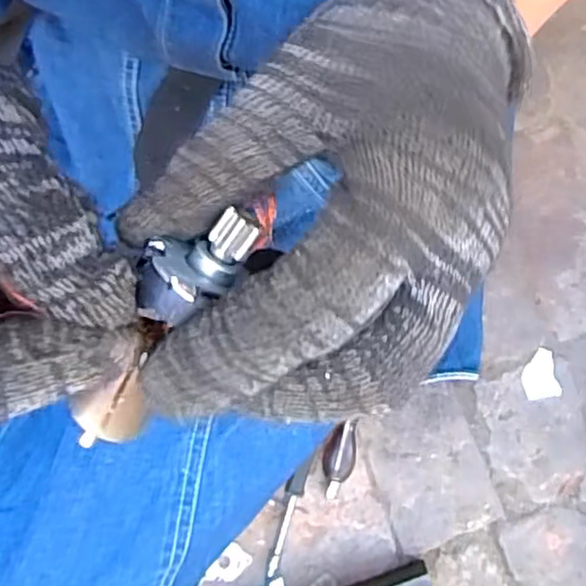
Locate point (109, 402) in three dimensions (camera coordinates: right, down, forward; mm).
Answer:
(-44, 25, 187)

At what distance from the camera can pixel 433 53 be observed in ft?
0.529

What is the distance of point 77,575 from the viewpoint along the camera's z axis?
372mm

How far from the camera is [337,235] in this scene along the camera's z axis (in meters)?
0.151

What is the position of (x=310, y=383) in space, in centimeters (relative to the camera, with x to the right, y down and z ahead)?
(0.6, 2.1, 17.1)

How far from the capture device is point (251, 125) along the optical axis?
0.567ft

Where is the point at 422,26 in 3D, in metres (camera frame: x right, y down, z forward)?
(0.035, -0.071, 0.165)

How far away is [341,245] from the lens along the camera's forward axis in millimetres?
151

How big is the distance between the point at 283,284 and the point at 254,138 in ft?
0.138

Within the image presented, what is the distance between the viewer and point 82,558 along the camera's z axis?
37.3cm

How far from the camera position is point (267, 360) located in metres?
0.157

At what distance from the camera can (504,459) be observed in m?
0.717

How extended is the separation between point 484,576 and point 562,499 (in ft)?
0.358

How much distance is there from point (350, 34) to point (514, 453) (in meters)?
0.635

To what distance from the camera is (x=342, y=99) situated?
6.40 inches
